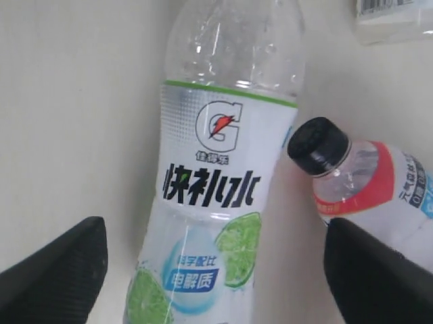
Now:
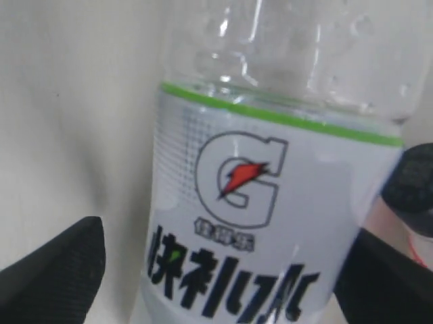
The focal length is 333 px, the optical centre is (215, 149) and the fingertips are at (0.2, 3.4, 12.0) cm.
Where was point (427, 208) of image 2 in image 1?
[309, 153]
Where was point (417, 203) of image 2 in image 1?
[303, 151]
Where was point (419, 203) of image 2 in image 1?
[304, 151]
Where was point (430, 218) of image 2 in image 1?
[311, 159]
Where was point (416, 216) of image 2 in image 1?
[304, 159]
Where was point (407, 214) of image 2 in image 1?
[300, 159]
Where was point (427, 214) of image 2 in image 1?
[309, 157]
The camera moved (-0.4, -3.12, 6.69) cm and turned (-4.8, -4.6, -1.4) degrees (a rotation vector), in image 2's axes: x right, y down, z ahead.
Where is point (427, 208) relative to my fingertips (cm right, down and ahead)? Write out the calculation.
Match in image 1: (309, 153)
Lens distortion: small
Without the rotation = (309, 153) rotated by (4.8, 4.6, 1.4) degrees = (339, 127)
Disparity in x = 339 - 427 = -88 px
Pixels from centre = 339 - 215 = 124 px
Depth = (focal length × move right - pixels from centre × move ahead) / disparity = (333 × (-0.4) - 124 × 6.69) / (-88) = (-133.2 - 829.56) / (-88) = -962.76 / (-88) = 10.9 cm
Right of the camera = (x - centre x) × depth / focal length = (427 - 215) × 10.9 / 333 = 6.9 cm
Down from the camera = (y - centre y) × depth / focal length = (208 - 149) × 10.9 / 333 = 1.9 cm
Offset = (right, down, depth) - fingertips = (6.9, 1.9, 10.9) - (0.2, 3.4, 12.0) = (6.7, -1.5, -1.1) cm
Would the fingertips close on that exact spot? no
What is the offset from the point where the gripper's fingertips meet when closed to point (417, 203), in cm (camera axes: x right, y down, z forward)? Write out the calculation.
Match in image 1: (303, 151)
Lens distortion: small
Without the rotation = (303, 151) rotated by (4.8, 4.6, 1.4) degrees = (333, 125)
Disparity in x = 333 - 417 = -84 px
Pixels from centre = 333 - 215 = 118 px
Depth = (focal length × move right - pixels from centre × move ahead) / disparity = (333 × (-0.4) - 118 × 6.69) / (-84) = (-133.2 - 789.42) / (-84) = -922.62 / (-84) = 11.0 cm
Right of the camera = (x - centre x) × depth / focal length = (417 - 215) × 11.0 / 333 = 6.7 cm
Down from the camera = (y - centre y) × depth / focal length = (203 - 149) × 11.0 / 333 = 1.8 cm
Offset = (right, down, depth) - fingertips = (6.7, 1.8, 11.0) - (0.2, 3.4, 12.0) = (6.5, -1.6, -1.0) cm
Would the fingertips close on that exact spot? no
